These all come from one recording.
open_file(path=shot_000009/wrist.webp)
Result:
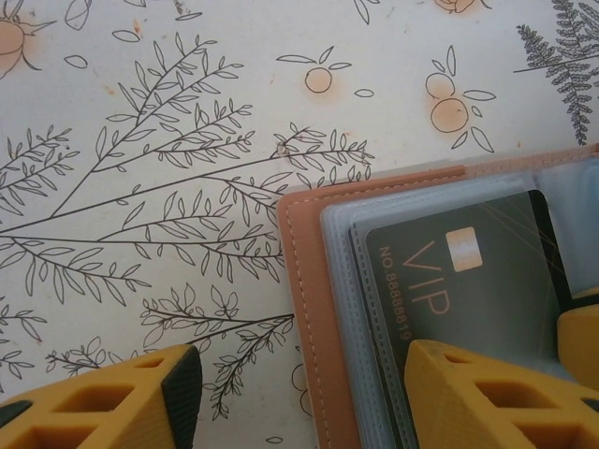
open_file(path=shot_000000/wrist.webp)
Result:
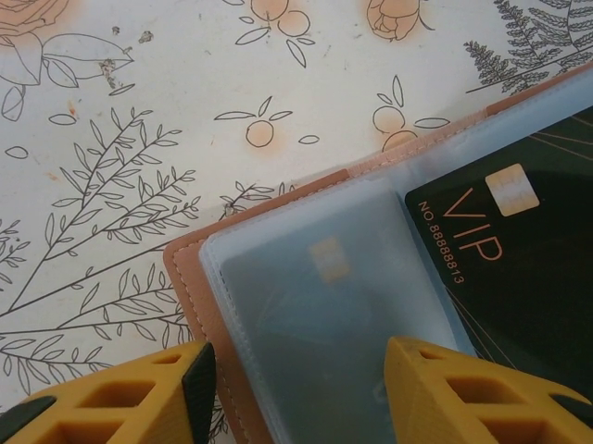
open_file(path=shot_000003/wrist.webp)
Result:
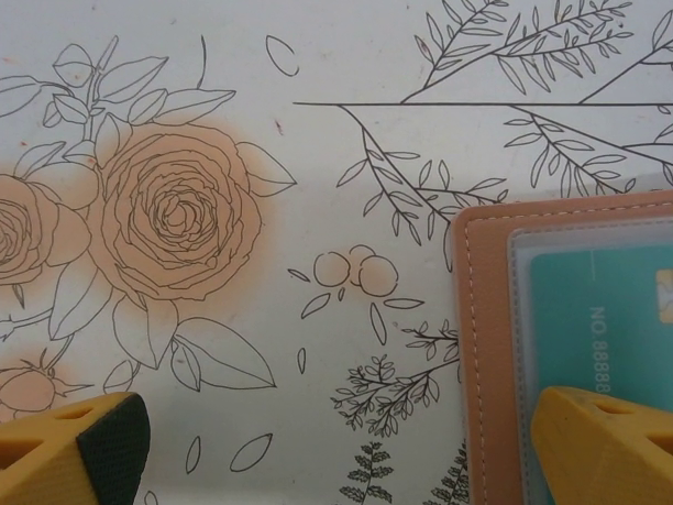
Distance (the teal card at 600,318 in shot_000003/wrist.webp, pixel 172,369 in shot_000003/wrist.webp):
9.6 centimeters
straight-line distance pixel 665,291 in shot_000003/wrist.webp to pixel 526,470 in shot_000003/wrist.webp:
5.0 centimeters
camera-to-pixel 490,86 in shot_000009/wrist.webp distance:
11.9 centimeters
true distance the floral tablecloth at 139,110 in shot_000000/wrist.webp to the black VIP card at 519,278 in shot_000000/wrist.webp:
11.3 centimeters
